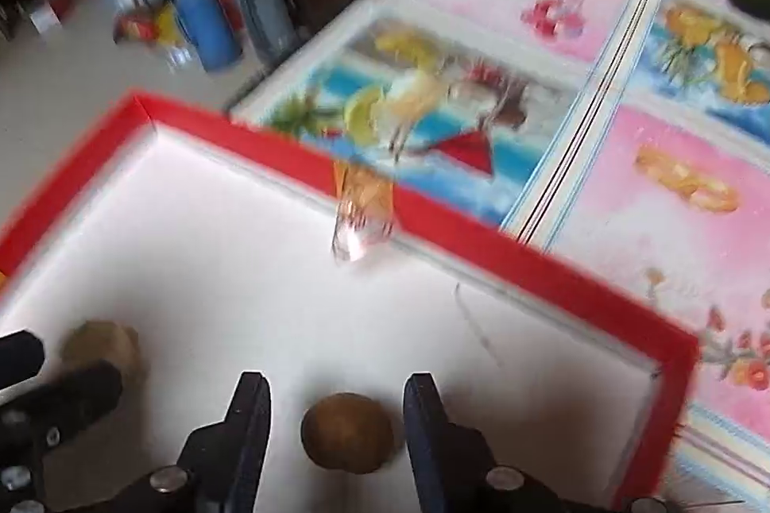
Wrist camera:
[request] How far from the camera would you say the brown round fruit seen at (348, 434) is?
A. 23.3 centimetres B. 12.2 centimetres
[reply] B.
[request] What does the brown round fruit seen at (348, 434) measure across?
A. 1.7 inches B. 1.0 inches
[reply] B.
